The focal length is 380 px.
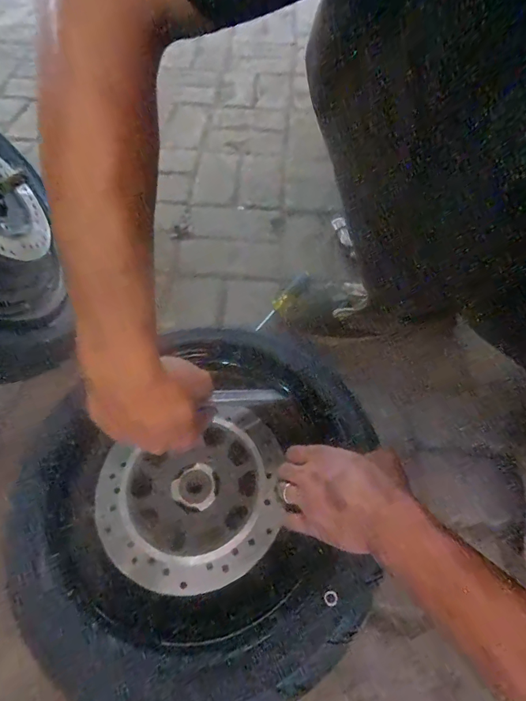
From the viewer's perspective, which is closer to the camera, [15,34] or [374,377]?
[374,377]

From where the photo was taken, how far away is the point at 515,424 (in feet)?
1.76

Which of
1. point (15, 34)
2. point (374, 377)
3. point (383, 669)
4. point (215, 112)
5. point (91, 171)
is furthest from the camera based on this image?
point (15, 34)

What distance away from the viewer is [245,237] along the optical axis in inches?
32.19

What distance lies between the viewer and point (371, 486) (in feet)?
1.06

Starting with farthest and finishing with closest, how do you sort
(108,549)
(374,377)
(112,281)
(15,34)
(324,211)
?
(15,34) > (324,211) > (374,377) > (108,549) > (112,281)

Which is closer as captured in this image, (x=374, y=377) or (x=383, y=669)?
(x=383, y=669)

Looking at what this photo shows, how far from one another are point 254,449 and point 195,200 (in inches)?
24.68

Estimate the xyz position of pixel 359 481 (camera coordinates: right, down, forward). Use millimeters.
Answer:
(82, 112, 328)

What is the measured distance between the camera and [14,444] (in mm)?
539

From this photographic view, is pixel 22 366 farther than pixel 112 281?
Yes

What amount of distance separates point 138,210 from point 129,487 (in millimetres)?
316

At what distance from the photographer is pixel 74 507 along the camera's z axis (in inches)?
17.05

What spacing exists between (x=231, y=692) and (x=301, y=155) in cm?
97.3

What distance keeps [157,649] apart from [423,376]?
1.621ft

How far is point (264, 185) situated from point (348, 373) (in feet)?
1.66

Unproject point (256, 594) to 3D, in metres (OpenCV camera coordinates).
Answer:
(-0.007, 0.242, 0.382)

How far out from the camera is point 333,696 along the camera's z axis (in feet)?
1.42

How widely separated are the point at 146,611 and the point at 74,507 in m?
0.14

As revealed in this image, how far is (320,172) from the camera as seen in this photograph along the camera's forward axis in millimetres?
892

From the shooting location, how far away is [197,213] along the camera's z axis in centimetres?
85.1

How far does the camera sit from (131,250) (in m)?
0.29

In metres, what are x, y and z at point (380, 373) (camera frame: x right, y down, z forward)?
(0.192, 0.038, 0.628)
